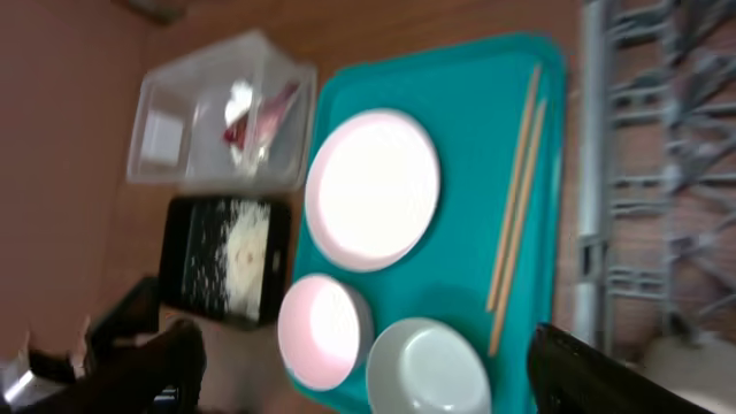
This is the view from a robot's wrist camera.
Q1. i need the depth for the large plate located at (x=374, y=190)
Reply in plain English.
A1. The depth is 44.1 cm.

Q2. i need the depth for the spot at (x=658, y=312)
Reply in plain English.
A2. The depth is 27.8 cm.

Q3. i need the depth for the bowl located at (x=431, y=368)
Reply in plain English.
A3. The depth is 36.9 cm.

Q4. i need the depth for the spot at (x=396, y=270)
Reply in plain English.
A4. The depth is 41.4 cm.

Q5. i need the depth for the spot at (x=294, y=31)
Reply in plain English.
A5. The depth is 58.3 cm.

